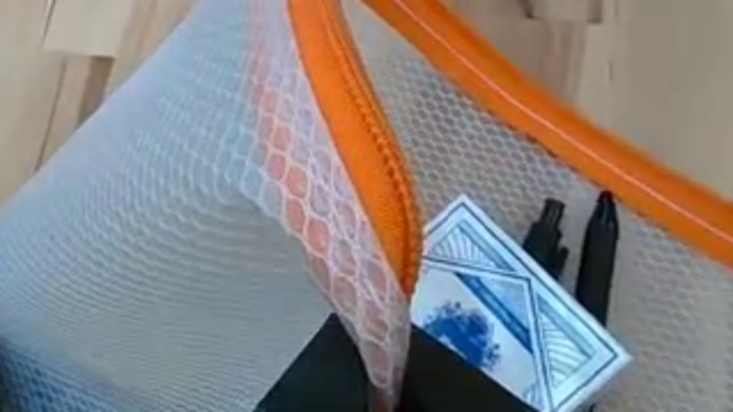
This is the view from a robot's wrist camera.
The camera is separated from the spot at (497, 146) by 10.0 in.
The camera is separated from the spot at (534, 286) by 8.4 in.
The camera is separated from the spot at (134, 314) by 8.5 in.
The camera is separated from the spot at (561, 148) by 9.9 in.
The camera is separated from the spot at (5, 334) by 9.2 in.
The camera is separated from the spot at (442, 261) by 8.7 in.
